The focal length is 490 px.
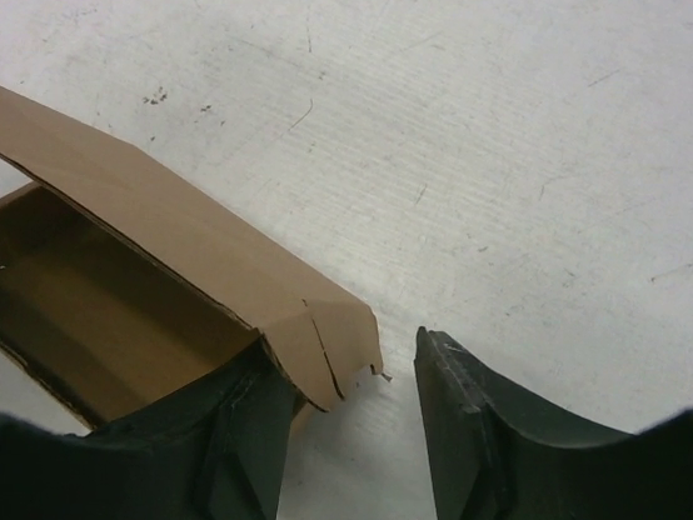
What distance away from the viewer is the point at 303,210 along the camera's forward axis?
21.5cm

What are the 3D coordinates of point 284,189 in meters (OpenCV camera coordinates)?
(-0.027, -0.031, 0.218)

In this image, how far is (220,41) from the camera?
0.25 m

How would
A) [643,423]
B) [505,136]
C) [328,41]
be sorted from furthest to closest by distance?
[328,41]
[505,136]
[643,423]

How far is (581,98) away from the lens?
229 millimetres

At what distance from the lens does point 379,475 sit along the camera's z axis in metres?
0.18

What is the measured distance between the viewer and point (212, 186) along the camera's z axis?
0.722 feet

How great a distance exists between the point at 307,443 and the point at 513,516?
0.426 ft

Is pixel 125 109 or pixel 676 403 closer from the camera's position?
pixel 676 403

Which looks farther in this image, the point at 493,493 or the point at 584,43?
the point at 584,43

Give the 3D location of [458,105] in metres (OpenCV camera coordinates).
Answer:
(0.053, -0.073, 0.230)

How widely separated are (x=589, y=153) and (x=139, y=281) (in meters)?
0.20

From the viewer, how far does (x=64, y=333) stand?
0.634 ft

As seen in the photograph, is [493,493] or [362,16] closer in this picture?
[493,493]

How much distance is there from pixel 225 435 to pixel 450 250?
14.6cm

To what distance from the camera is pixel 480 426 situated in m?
0.08

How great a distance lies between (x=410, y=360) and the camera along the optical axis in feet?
0.62

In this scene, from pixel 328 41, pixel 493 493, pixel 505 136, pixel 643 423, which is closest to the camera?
pixel 493 493

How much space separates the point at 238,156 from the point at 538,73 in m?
0.15

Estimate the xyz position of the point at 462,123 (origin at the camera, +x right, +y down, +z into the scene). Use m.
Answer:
(0.054, -0.063, 0.227)

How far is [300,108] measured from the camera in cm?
23.3

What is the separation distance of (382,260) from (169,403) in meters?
0.13

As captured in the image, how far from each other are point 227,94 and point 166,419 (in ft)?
0.63
